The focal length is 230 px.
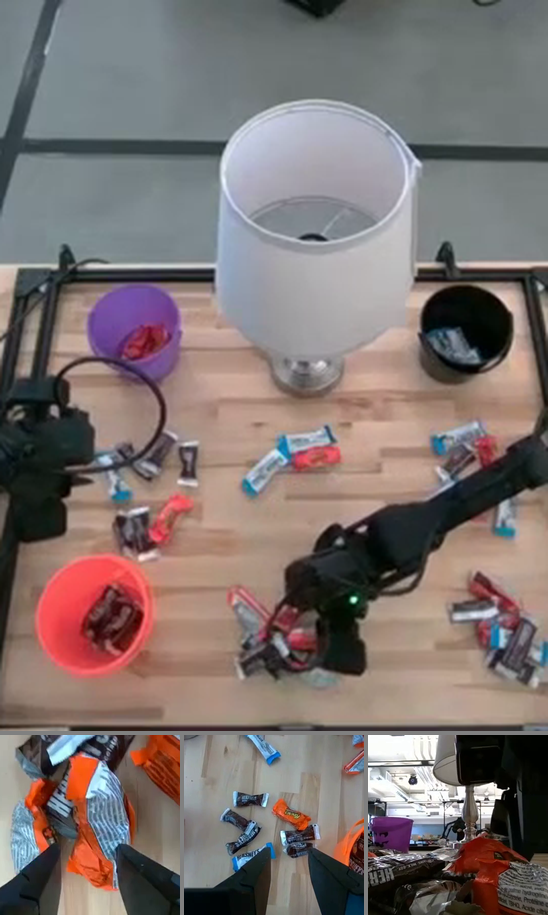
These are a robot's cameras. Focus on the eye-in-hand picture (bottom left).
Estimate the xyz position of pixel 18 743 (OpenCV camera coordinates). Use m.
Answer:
(-0.050, -0.057, 0.151)

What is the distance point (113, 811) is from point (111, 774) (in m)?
0.017

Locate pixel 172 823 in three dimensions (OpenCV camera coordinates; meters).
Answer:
(0.041, -0.001, 0.115)

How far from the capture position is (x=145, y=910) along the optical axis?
0.077 metres

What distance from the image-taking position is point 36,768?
132 mm

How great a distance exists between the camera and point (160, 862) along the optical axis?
120 mm

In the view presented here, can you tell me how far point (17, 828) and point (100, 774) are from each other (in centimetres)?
6.4

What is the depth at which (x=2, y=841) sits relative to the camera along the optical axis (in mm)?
167

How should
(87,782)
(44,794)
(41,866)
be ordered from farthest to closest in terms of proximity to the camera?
1. (44,794)
2. (87,782)
3. (41,866)

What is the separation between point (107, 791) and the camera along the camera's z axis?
0.103m

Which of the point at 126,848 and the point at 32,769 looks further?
the point at 32,769

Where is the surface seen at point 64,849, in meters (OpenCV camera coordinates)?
(-0.016, 0.015, 0.142)

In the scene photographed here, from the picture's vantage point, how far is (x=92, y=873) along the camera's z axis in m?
0.115

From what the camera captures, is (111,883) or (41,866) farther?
(111,883)

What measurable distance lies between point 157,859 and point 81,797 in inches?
2.07

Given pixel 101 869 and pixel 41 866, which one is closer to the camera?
pixel 41 866

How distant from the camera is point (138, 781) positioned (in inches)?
4.73

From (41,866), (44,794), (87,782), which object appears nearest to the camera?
(41,866)

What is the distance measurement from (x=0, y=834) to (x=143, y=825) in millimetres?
106

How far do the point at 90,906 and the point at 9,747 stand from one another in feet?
0.398

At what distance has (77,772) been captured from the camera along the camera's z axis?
10.3 cm

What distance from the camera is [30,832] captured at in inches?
5.11

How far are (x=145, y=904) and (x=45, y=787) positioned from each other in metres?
0.083
